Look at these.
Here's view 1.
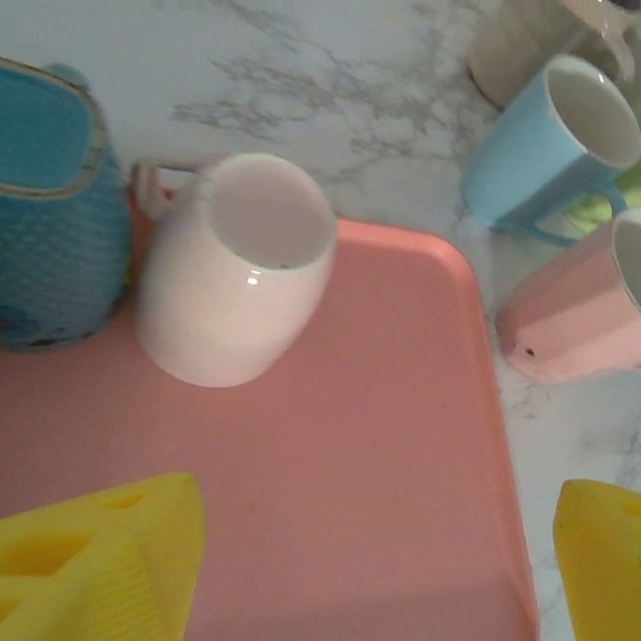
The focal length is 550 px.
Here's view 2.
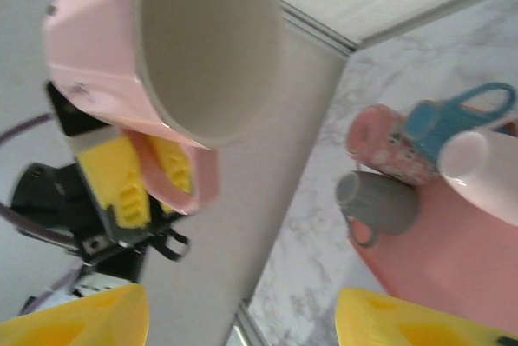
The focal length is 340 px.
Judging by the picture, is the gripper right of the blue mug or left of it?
Left.

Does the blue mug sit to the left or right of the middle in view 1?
Left.

